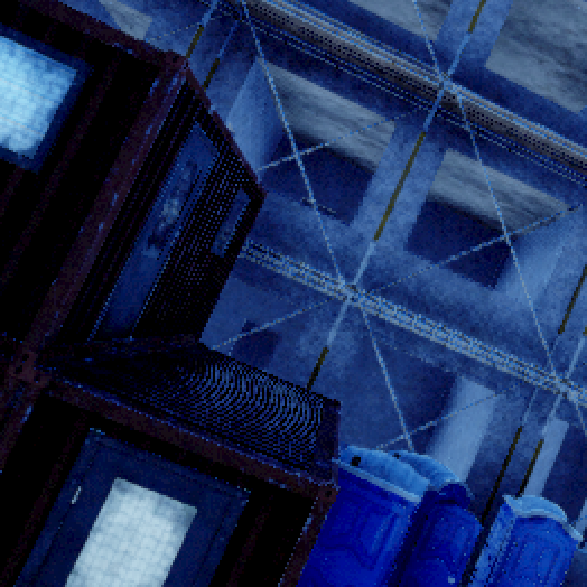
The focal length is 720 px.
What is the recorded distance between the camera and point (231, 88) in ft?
46.2

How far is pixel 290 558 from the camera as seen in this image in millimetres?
5750

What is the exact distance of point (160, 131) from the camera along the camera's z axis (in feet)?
20.5

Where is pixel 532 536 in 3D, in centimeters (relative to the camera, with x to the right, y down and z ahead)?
(371, 377, 1063)

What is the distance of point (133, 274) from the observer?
724cm

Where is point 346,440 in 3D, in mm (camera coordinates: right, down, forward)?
(1725, 4342, 21608)

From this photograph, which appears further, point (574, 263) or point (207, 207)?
point (574, 263)

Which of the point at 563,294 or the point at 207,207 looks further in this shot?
the point at 563,294

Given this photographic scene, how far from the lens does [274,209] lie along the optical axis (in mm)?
13942

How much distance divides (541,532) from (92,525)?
24.0ft

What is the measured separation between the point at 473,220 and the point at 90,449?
1738 centimetres

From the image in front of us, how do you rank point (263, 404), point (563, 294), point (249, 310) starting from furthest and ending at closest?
point (249, 310) > point (563, 294) > point (263, 404)

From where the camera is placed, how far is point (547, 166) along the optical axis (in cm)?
1330

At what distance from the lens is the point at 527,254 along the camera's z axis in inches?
729

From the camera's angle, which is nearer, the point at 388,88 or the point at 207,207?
the point at 207,207

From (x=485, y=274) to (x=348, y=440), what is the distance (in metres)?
6.49

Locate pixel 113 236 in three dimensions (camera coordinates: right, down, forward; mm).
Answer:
(-1361, -470, 6275)

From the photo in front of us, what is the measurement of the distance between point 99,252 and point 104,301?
2.30 feet

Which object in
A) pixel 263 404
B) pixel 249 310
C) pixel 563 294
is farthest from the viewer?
pixel 249 310

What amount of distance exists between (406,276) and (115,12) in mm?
9669

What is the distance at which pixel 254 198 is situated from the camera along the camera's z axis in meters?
11.1

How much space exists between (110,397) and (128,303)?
157cm

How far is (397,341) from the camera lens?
13673 millimetres
